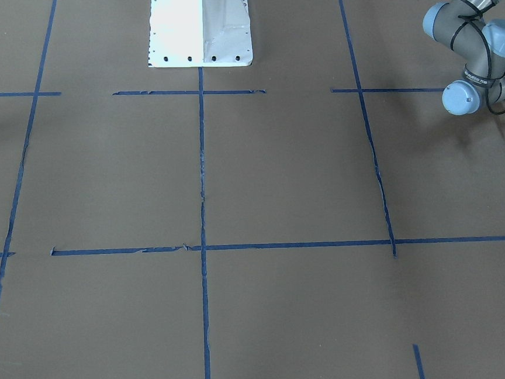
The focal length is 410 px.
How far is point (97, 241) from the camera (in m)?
0.834
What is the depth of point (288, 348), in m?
0.760
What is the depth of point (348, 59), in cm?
106.2
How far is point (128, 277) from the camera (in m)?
0.805
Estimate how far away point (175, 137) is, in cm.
94.2
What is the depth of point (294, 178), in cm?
91.2
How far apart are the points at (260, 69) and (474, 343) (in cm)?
76.6
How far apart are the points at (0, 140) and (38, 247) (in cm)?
28.4
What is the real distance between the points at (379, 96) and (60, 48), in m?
0.814
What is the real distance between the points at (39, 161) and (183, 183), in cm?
32.5
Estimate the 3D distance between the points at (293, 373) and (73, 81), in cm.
82.9
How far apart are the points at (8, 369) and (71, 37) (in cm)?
79.5
